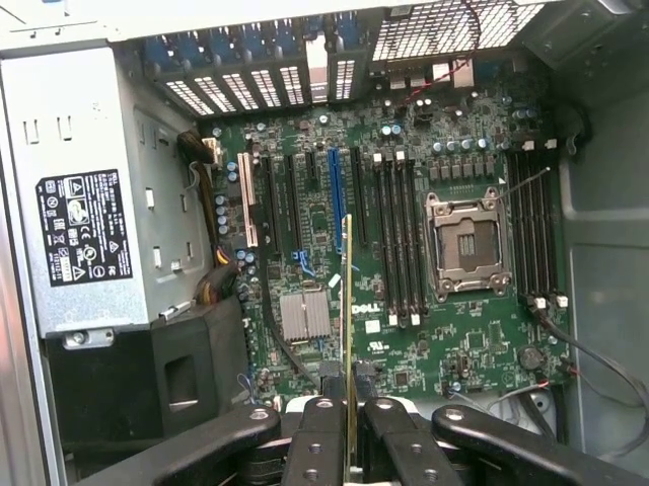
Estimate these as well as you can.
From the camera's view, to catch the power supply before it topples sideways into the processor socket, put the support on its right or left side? right
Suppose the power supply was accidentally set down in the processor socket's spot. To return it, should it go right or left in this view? left
